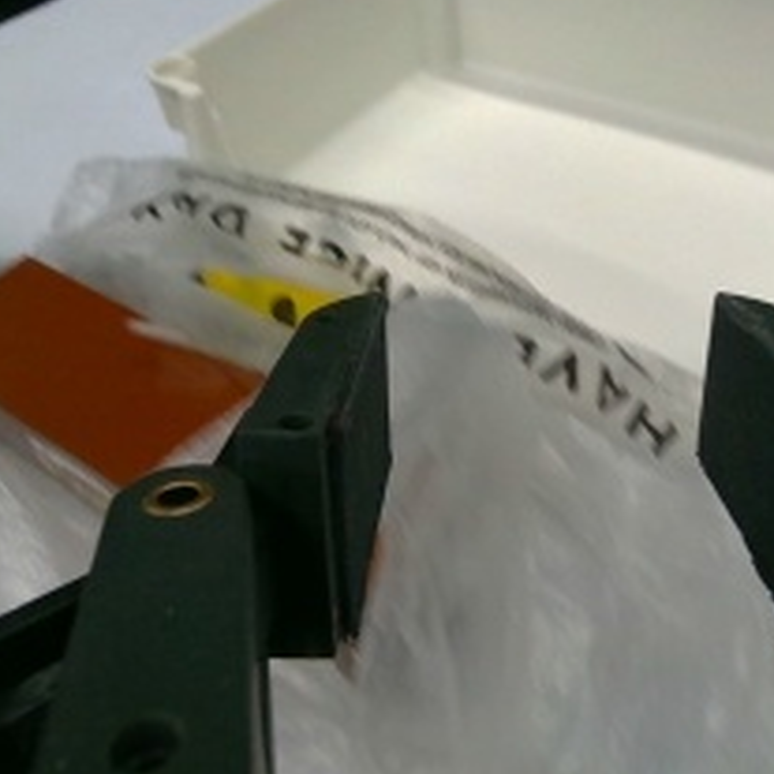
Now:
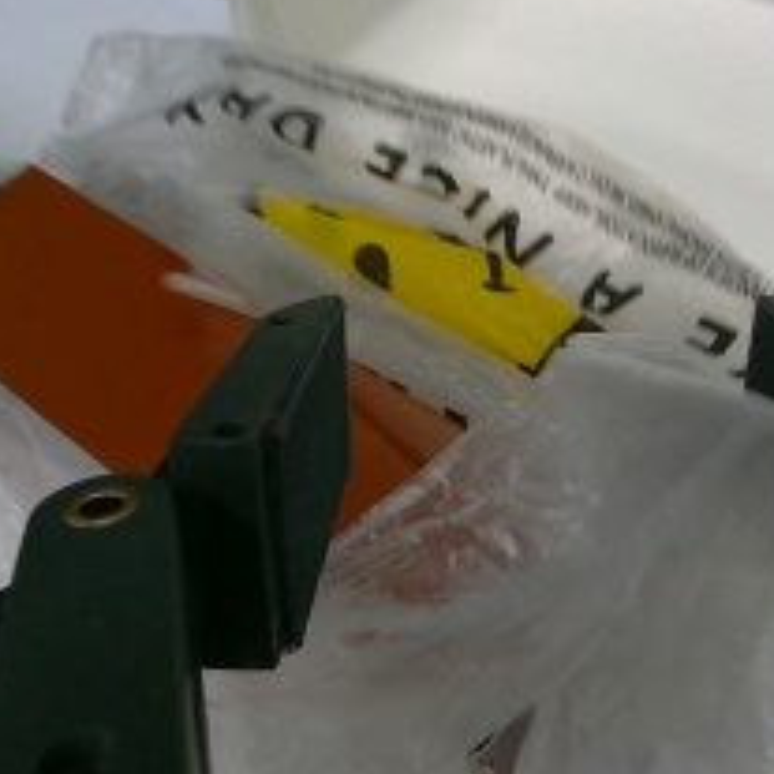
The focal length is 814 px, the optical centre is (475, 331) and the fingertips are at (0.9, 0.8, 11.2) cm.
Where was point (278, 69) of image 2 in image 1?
[218, 178]
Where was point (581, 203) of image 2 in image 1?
[433, 263]
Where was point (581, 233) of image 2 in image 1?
[434, 284]
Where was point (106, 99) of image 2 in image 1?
[87, 207]
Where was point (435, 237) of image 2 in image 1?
[330, 292]
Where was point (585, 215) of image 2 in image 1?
[436, 271]
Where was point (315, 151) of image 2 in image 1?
[243, 235]
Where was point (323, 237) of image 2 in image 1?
[249, 295]
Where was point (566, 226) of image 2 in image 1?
[423, 279]
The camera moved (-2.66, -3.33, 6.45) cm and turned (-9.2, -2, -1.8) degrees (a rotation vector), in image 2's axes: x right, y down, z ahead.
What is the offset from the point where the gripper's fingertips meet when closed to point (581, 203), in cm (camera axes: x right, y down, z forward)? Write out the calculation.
Same point in image 1: (433, 263)
Lens distortion: small
Without the rotation = (433, 263) rotated by (9.2, 2, 1.8) degrees = (465, 128)
Parallax in x = 465 - 581 = -116 px
Pixels from centre = 465 - 475 = -10 px
Depth = (focal length * move right - pixels from centre * move ahead) / parallax = (814 * (-2.66) - (-10) * 6.45) / (-116) = (-2165.24 - (-64.5)) / (-116) = -2100.74 / (-116) = 18.1 cm
Right of the camera = (x - centre x) * depth / focal length = (581 - 475) * 18.1 / 814 = 2.4 cm
Down from the camera = (y - centre y) * depth / focal length = (203 - 331) * 18.1 / 814 = -2.8 cm
Offset = (right, down, depth) - fingertips = (2.4, -2.8, 18.1) - (0.9, 0.8, 11.2) = (1.5, -3.6, 6.9) cm
Between the fingers? no
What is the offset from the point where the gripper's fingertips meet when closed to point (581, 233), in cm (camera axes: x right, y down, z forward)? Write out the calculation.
Same point in image 1: (434, 284)
Lens distortion: small
Without the rotation = (434, 284) rotated by (9.2, 2, 1.8) degrees = (466, 150)
Parallax in x = 466 - 581 = -115 px
Pixels from centre = 466 - 475 = -9 px
Depth = (focal length * move right - pixels from centre * move ahead) / parallax = (814 * (-2.66) - (-9) * 6.45) / (-115) = (-2165.24 - (-58.05)) / (-115) = -2107.19 / (-115) = 18.3 cm
Right of the camera = (x - centre x) * depth / focal length = (581 - 475) * 18.3 / 814 = 2.4 cm
Down from the camera = (y - centre y) * depth / focal length = (233 - 331) * 18.3 / 814 = -2.2 cm
Offset = (right, down, depth) - fingertips = (2.4, -2.2, 18.3) - (0.9, 0.8, 11.2) = (1.5, -3.0, 7.1) cm
Between the fingers? no
